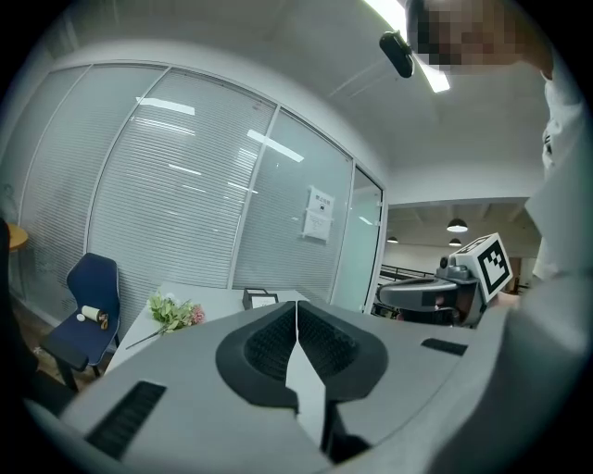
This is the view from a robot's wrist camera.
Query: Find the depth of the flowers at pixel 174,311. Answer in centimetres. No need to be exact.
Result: The distance from the camera to the flowers at pixel 174,311 is 37 centimetres.
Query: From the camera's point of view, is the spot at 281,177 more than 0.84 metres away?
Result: yes
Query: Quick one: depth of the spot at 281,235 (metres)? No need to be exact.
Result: The spot at 281,235 sits 1.14 metres from the camera.
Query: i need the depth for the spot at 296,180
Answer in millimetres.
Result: The camera is separated from the spot at 296,180 by 1200 millimetres.
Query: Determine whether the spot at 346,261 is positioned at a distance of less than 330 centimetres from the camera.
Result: yes
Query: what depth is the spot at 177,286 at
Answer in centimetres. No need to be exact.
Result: Looking through the camera, the spot at 177,286 is about 68 centimetres away.
